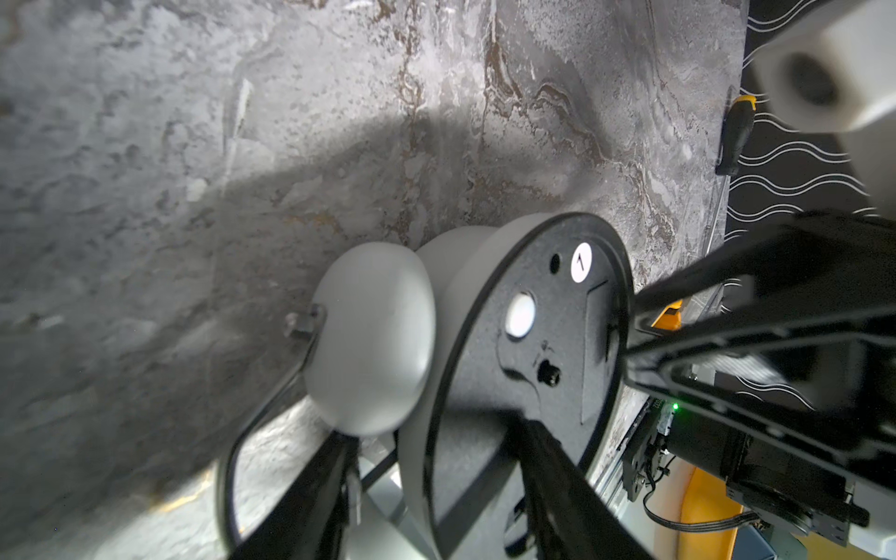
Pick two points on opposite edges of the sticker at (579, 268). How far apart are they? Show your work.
Real span ≈ 1.2 cm
Edges: (577, 282), (585, 243)
Apparent span = √((585 - 577)² + (282 - 243)²) = 40 px
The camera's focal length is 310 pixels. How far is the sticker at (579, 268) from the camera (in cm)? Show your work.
Distance from the camera = focal length · real span / apparent span = 310 · 1.2 / 40 = 9.3 cm
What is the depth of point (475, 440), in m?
0.078
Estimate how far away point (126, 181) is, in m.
0.070
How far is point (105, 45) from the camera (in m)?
0.065
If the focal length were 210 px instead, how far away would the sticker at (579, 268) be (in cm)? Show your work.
Distance from the camera = focal length · real span / apparent span = 210 · 1.2 / 40 = 6.3 cm
